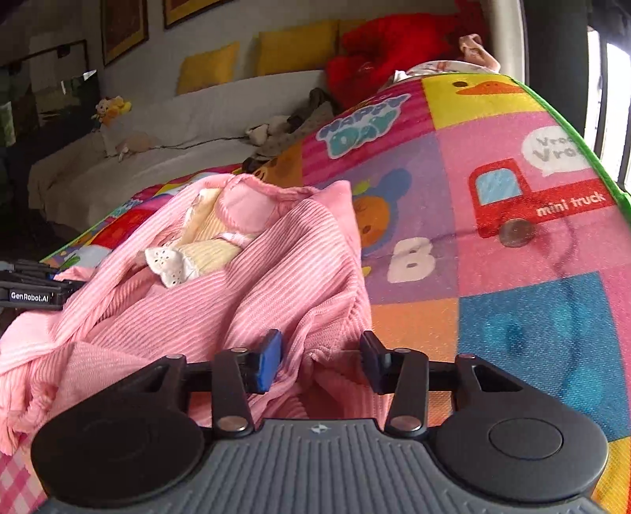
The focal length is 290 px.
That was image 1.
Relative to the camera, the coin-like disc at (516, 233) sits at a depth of 0.17 m.
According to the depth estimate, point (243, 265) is 0.18 m from the camera.
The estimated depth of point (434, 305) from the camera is 0.17 m.
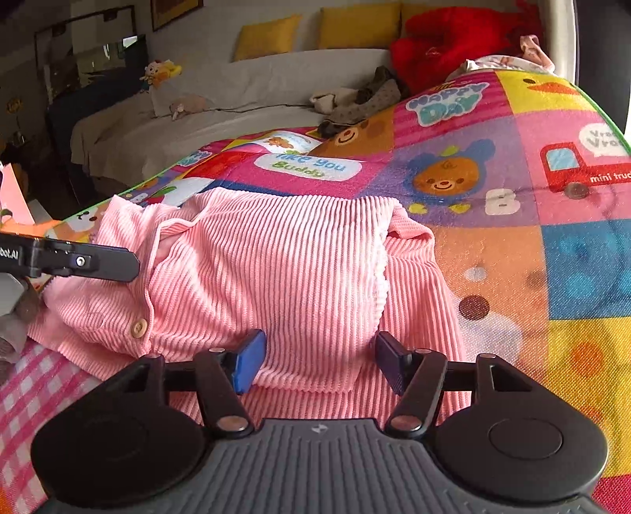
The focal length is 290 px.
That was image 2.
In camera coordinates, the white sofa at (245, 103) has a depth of 1.30 m.
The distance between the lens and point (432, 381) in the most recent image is 0.07 m.
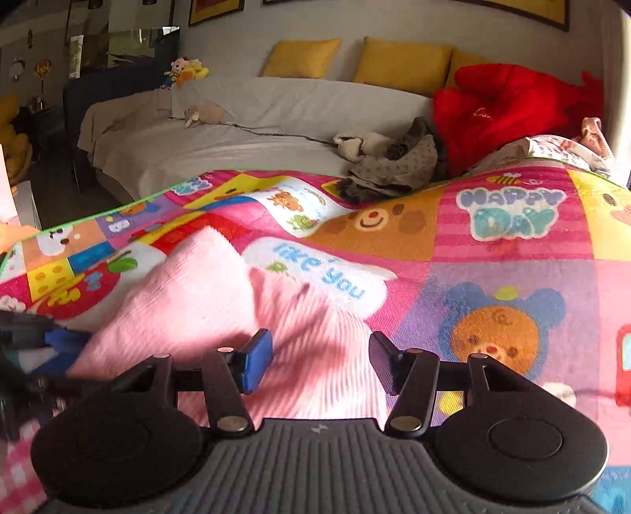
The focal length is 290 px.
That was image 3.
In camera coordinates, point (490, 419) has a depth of 0.05 m.
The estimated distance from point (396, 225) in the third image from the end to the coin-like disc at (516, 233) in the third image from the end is 0.11 m.
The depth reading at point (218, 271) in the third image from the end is 0.18 m.
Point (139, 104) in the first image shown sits 1.53 m from the camera.
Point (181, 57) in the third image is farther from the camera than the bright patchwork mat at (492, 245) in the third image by 1.22 m.
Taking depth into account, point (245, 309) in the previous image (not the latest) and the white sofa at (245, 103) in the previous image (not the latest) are 1.48 m apart.
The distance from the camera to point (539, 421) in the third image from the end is 0.05 m.
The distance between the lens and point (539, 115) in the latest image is 0.52 m.
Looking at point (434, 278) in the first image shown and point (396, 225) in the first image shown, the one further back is point (396, 225) in the first image shown.
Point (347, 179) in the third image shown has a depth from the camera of 0.58 m.
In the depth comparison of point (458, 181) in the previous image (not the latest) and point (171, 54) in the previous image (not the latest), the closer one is point (458, 181) in the previous image (not the latest).
